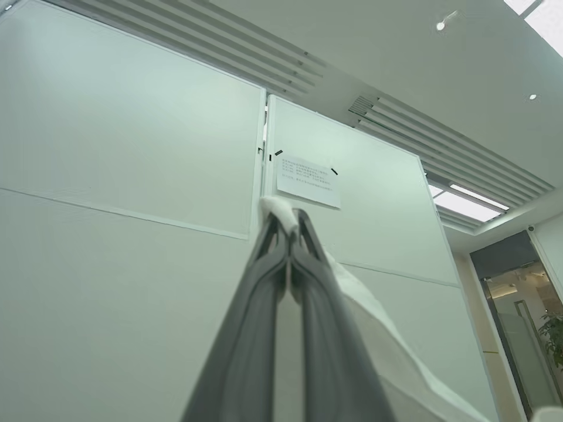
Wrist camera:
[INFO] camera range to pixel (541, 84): 1.93 m
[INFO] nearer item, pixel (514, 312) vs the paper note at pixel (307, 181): The paper note at pixel (307, 181)
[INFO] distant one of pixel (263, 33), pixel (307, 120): Pixel (263, 33)
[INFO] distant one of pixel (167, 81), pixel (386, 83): Pixel (386, 83)
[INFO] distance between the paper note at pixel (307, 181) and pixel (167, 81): 0.66 m
